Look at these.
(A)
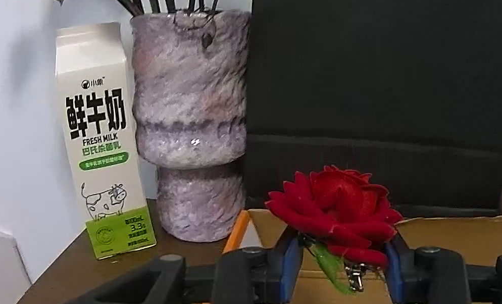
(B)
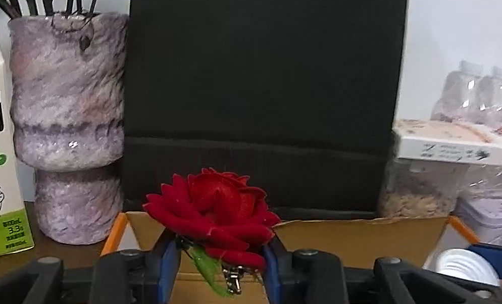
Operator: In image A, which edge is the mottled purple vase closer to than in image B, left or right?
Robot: right
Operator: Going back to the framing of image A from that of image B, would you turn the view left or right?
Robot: left
